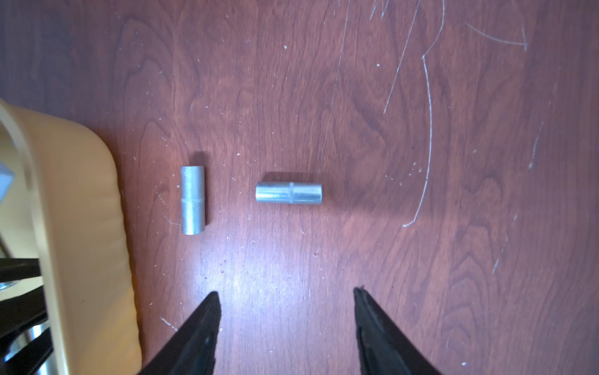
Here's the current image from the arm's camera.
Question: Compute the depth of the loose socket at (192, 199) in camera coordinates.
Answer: Depth: 6.1 inches.

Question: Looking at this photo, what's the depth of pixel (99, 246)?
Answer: I'd estimate 5.7 inches.

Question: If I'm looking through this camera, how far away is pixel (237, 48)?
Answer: It's about 6.1 inches away.

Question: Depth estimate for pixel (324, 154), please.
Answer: It's 6.2 inches away.

